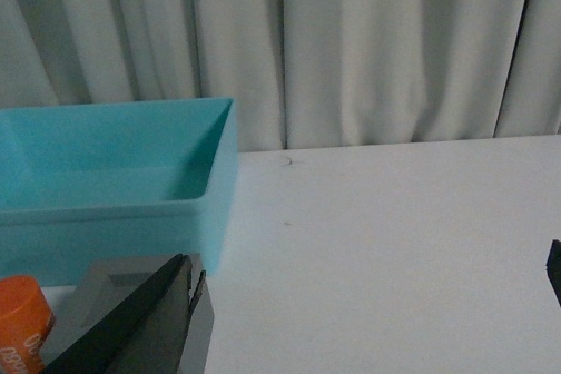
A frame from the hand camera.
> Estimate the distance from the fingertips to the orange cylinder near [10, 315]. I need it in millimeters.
341 mm
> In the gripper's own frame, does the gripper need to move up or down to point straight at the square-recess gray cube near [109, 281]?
down
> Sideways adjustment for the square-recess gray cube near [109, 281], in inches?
left by 6.9 in
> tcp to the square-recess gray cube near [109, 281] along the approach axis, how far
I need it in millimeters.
182 mm
